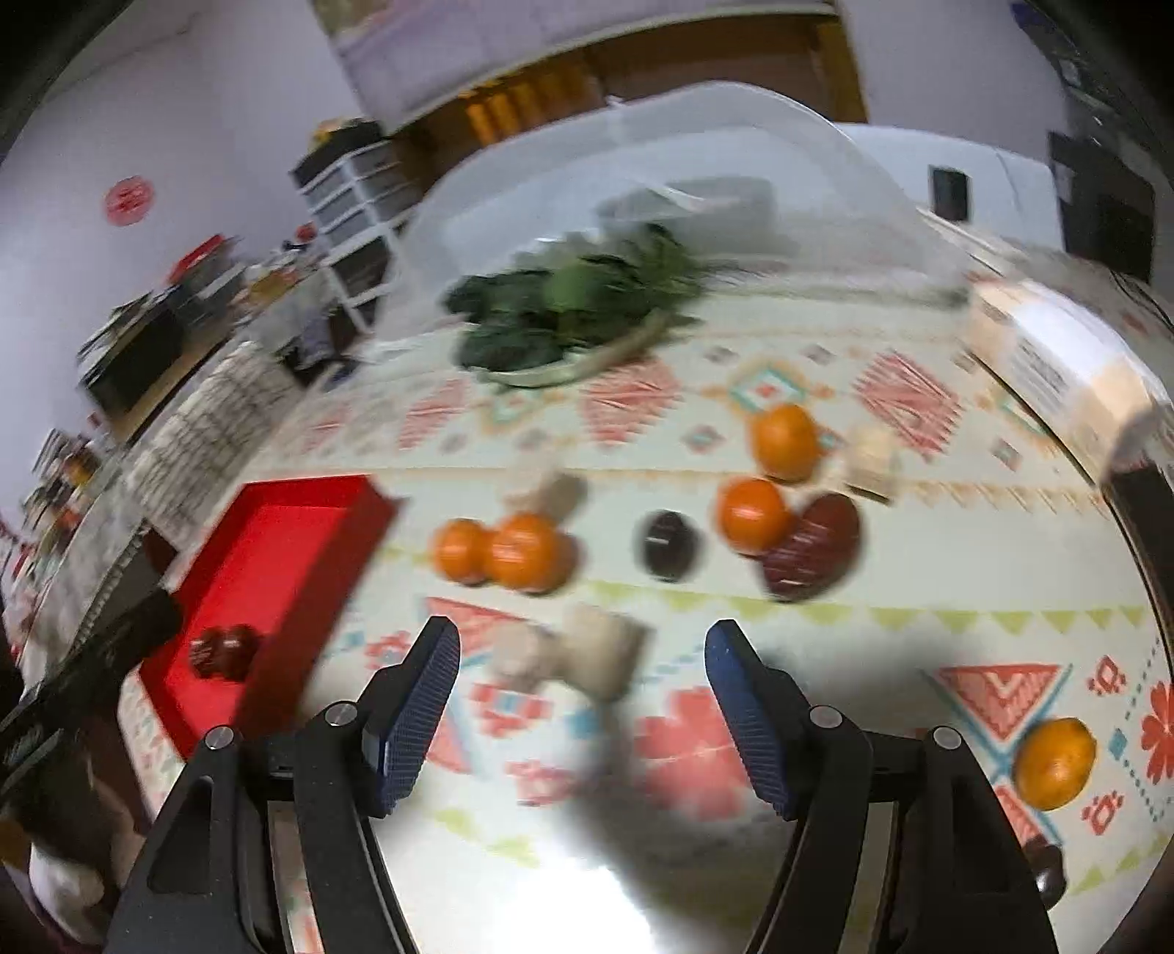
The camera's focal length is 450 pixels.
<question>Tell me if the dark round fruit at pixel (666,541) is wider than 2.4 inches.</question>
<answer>No.</answer>
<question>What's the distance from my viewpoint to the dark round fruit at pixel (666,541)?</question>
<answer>7.1 inches.</answer>
